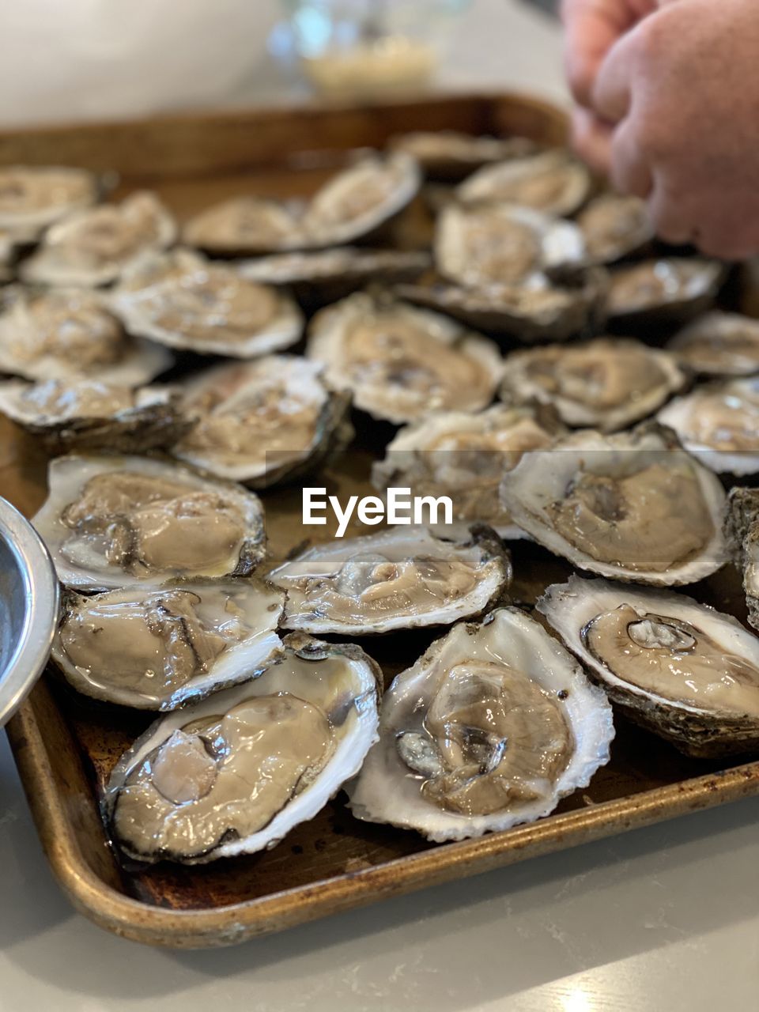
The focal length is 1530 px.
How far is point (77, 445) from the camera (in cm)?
50.2
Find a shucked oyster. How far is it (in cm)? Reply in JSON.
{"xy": [247, 758], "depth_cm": 41.4}
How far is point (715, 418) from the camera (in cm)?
53.4
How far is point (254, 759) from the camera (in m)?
0.414
